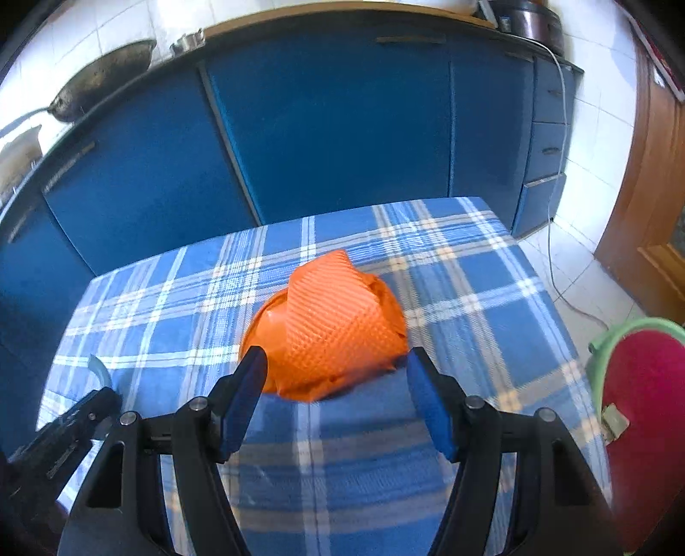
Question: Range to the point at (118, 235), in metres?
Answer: Measured from the camera, the point at (118, 235) is 0.359 metres away.

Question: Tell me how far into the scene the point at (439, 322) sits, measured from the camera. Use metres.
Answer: Along the camera's viewing axis, the point at (439, 322) is 0.148 metres out.

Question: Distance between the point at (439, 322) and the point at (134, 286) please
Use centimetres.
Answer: From the point at (439, 322) to the point at (134, 286) it is 31.8 centimetres.

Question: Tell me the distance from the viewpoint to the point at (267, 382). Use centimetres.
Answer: The camera sees the point at (267, 382) at a depth of 12.6 centimetres.

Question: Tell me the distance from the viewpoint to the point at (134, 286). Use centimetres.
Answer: The point at (134, 286) has a depth from the camera of 24.3 centimetres.

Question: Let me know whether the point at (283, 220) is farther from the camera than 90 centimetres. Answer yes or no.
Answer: No

